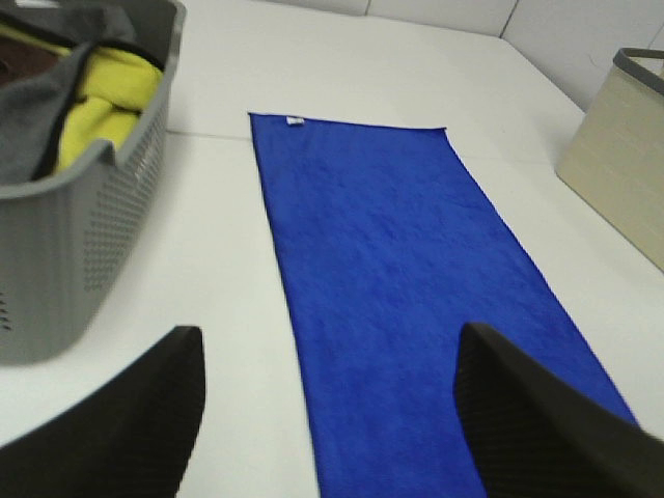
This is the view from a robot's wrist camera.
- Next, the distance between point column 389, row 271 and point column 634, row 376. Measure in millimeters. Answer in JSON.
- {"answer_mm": 288}
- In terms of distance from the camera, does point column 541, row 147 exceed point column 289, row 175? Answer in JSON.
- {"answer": true}
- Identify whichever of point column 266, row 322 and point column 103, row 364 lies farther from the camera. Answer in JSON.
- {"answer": "point column 266, row 322"}
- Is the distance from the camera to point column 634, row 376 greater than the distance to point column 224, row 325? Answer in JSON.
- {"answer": true}
